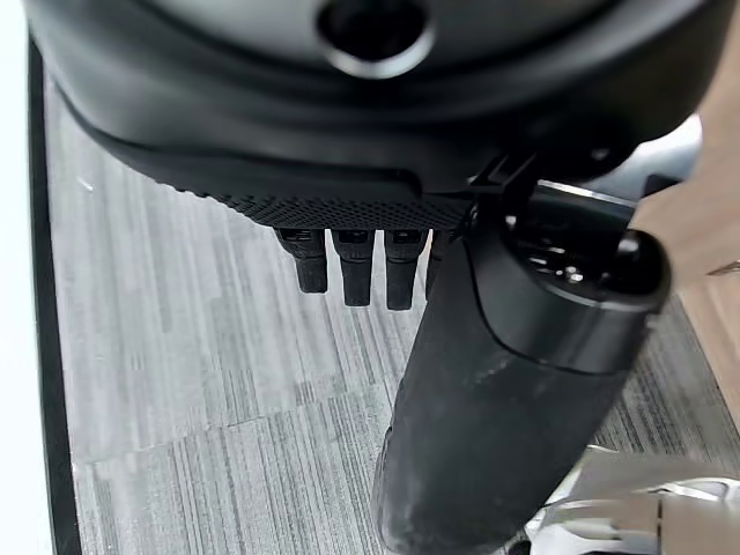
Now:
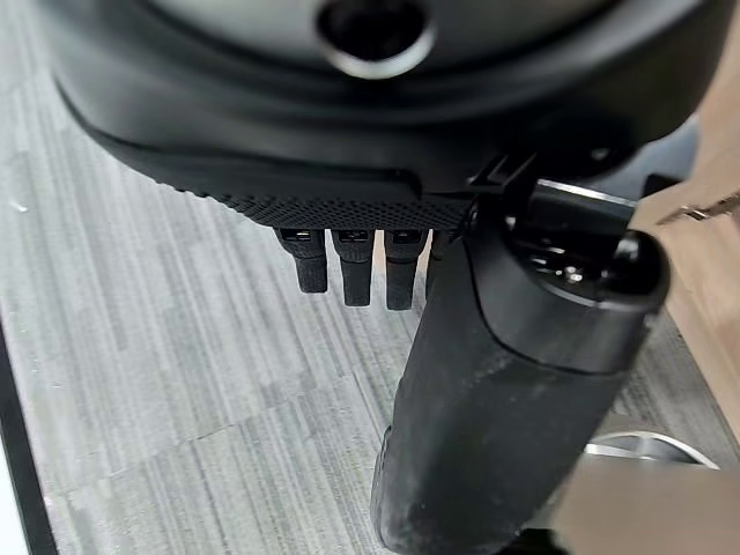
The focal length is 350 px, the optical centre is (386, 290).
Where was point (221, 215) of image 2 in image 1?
hidden
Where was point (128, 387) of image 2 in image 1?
[168, 368]
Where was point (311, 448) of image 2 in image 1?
[335, 450]
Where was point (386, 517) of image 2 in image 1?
on the gripper
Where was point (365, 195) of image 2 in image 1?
on the gripper
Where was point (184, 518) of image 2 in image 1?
[204, 502]
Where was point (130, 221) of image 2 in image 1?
[190, 211]
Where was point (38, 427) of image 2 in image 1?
[76, 395]
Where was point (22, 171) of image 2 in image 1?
[94, 153]
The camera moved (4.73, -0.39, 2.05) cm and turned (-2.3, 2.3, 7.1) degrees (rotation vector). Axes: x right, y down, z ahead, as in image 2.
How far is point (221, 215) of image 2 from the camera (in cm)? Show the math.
Match in image 1: hidden, so can't triangulate
Depth by eye ~ 69.4 cm
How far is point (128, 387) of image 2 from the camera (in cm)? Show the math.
Match in image 1: (168, 368)
Lens distortion: small
Without the rotation = (168, 368) rotated by (2.3, -2.3, -7.1) degrees = (161, 383)
Shift in x = 161 - 128 = 33 px
Pixels from centre = 161 - 386 = -225 px
Depth = (focal length * move right - pixels from centre * move ahead) / shift = (350 * 4.73 - (-225) * 2.05) / 33 = (1655.5 - (-461.25)) / 33 = 2116.75 / 33 = 64.1 cm
